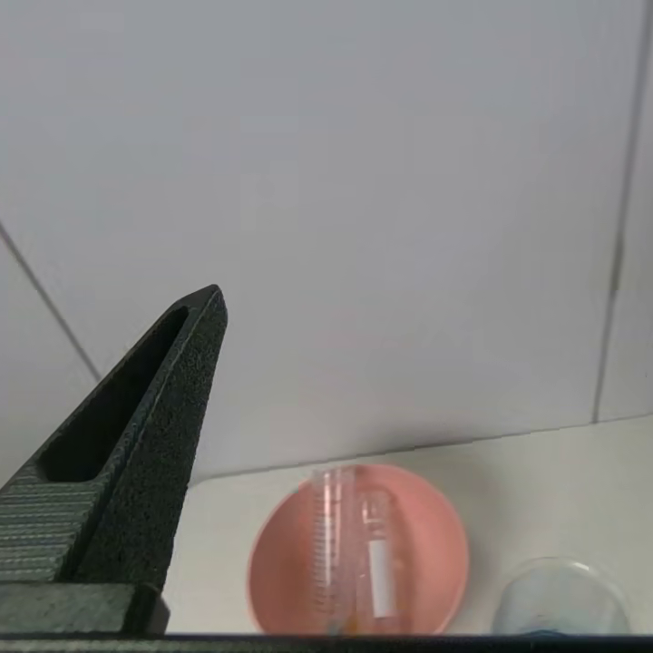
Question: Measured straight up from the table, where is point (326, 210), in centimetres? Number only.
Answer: 26.1

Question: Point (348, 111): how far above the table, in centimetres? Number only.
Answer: 32.2

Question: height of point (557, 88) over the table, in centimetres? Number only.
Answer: 31.7

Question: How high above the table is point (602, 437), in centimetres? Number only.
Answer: 0.0

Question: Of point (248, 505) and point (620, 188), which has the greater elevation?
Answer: point (620, 188)

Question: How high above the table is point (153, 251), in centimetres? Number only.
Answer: 25.3

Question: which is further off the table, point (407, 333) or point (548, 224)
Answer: point (548, 224)

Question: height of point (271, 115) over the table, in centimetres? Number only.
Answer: 32.7

